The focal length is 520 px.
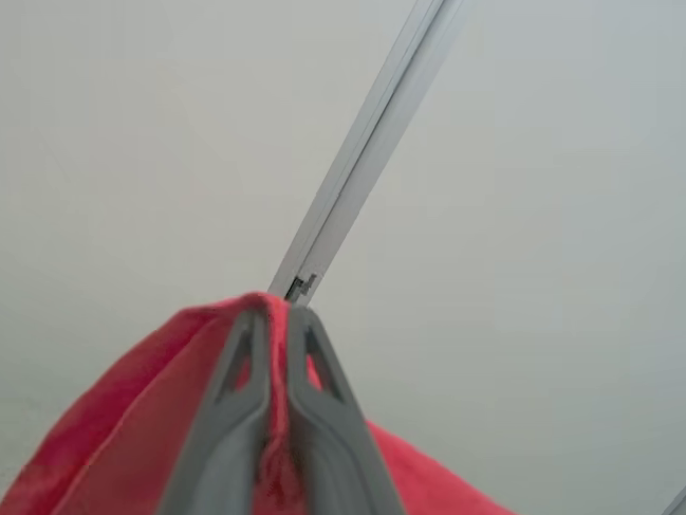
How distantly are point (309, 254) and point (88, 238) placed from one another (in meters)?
0.29

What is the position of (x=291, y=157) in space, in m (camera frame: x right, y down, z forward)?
(-0.069, -0.130, 0.684)

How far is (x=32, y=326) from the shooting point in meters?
0.63

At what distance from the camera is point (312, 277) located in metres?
0.75

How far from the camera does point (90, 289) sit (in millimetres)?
643

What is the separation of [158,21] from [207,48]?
0.06 m

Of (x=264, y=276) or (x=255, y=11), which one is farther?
(x=264, y=276)

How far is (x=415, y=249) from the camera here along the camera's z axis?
2.587 feet

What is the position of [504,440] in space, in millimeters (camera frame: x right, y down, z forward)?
(298, 341, 979)

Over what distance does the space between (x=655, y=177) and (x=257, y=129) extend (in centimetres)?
64.9

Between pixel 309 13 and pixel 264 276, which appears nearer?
pixel 309 13

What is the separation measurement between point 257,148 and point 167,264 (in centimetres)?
19.1

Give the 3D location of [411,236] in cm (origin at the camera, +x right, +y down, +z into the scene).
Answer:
(9.8, -2.9, 78.0)

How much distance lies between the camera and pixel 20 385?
2.126ft

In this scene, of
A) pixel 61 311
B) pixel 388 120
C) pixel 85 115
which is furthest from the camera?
pixel 388 120

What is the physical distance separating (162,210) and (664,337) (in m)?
0.93

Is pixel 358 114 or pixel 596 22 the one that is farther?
pixel 596 22

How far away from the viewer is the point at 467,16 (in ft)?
2.31

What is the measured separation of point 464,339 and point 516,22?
18.48 inches

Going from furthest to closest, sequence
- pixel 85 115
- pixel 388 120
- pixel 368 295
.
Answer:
pixel 368 295, pixel 388 120, pixel 85 115

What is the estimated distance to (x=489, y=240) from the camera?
825 millimetres

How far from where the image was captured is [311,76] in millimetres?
662

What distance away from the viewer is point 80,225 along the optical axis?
61.7cm
